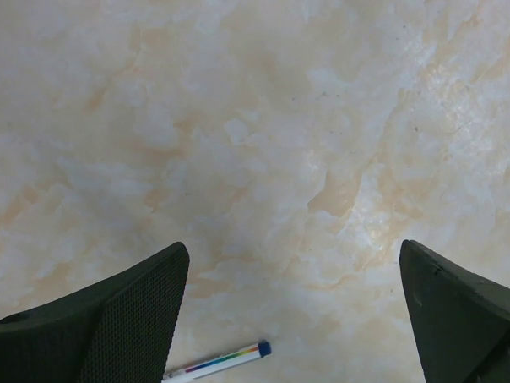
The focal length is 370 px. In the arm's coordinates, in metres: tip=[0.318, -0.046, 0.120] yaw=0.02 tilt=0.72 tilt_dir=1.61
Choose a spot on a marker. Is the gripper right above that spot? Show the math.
Marker: pixel (257, 351)
Where the gripper would land: (296, 208)
Offset right in the image ≈ -0.028 m
Offset up in the image ≈ -0.105 m
Image right, in the arm's axes = (cos(yaw), sin(yaw)) = (cos(0.02), sin(0.02)) = (1.000, 0.020)
Image up, in the arm's axes = (-sin(yaw), cos(yaw)) = (-0.020, 1.000)
Move = offset right × image right + offset up × image up = -0.028 × (1.000, 0.020) + (-0.105) × (-0.020, 1.000) = (-0.026, -0.106) m
Target = tip + move = (0.318, -0.046) + (-0.026, -0.106) = (0.292, -0.152) m
Distance to move = √((-0.026)² + (-0.106)²) = 0.109 m
Lined up (within 0.02 m)? 0.109 ≥ 0.02, so no
